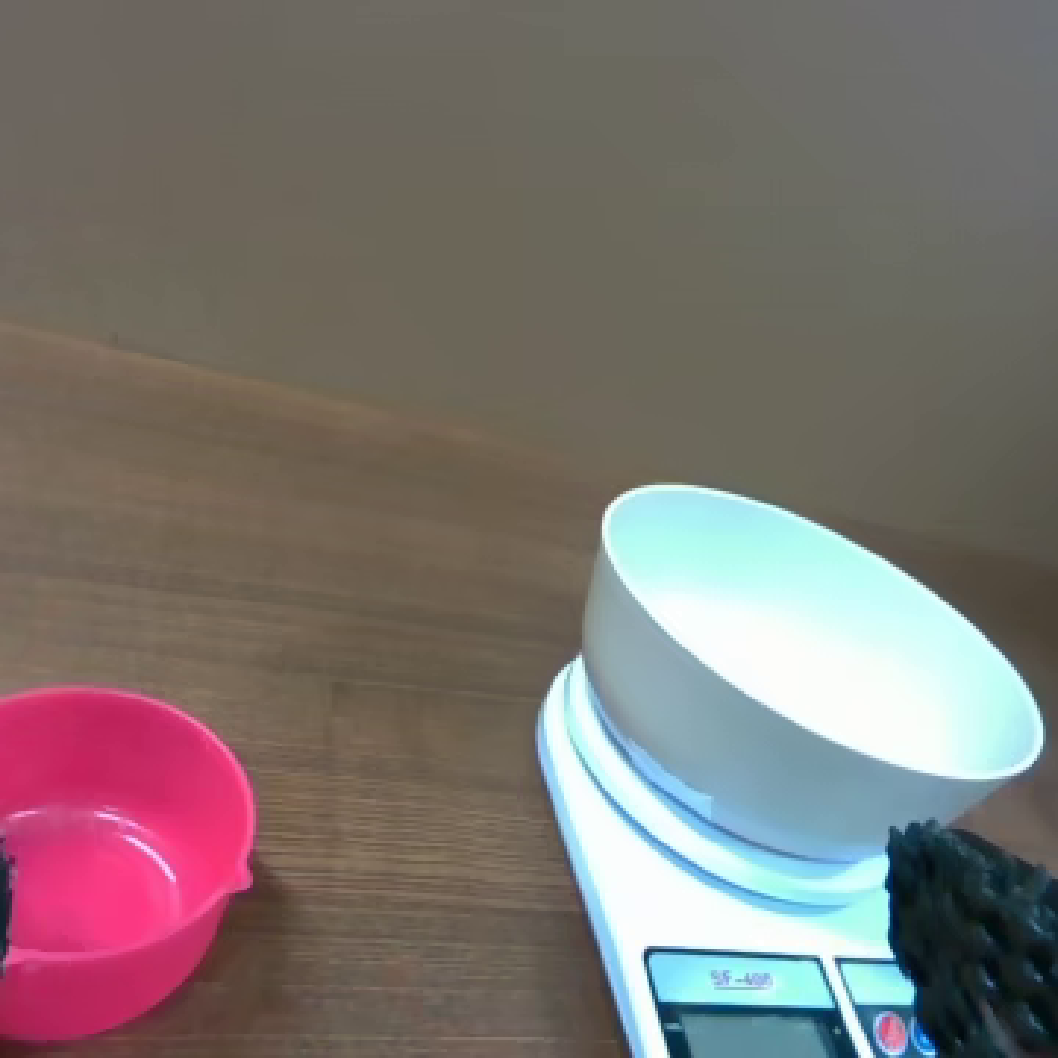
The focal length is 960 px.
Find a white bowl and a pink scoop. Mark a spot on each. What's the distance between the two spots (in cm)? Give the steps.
White bowl: pixel (844, 703), depth ≈ 41.0 cm
Pink scoop: pixel (107, 777), depth ≈ 28.3 cm
Gap in the image plane ≈ 26.9 cm
Depth gap = 41.0 - 28.3 = 12.7 cm
Distance = √(gap in the image plane² + depth gap²) = √(26.9² + 12.7²) = 29.7 cm
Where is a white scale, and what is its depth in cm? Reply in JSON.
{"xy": [742, 930], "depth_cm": 31.2}
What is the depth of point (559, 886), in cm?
33.3
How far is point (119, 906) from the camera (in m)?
0.269
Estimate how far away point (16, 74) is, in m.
0.500
